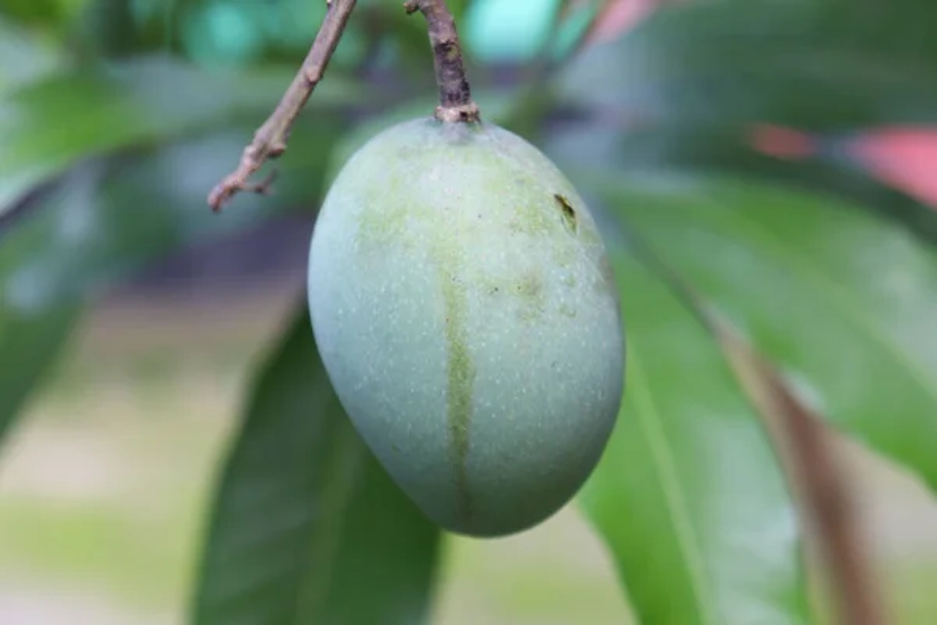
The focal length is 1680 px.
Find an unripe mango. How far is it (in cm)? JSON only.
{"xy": [467, 322], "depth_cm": 38.5}
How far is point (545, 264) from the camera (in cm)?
38.9
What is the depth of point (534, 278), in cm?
38.7
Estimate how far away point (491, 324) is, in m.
0.385
